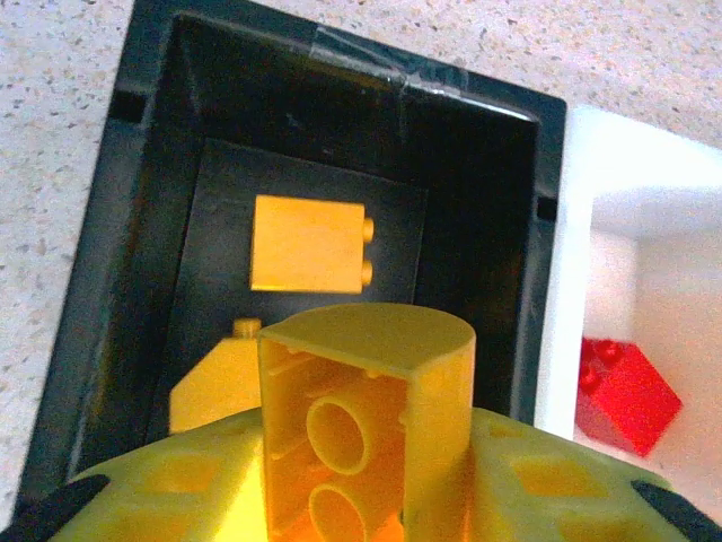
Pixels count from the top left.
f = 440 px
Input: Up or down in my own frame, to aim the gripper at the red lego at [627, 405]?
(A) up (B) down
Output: B
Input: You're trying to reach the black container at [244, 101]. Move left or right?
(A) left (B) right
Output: A
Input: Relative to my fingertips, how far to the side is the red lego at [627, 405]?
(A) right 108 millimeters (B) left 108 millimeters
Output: A
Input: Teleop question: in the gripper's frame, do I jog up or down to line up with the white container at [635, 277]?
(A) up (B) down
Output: B
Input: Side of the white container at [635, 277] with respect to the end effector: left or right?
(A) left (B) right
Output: B
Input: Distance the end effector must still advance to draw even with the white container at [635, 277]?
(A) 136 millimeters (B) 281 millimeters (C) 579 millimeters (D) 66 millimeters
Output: A
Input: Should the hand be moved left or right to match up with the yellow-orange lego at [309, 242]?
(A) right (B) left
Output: B
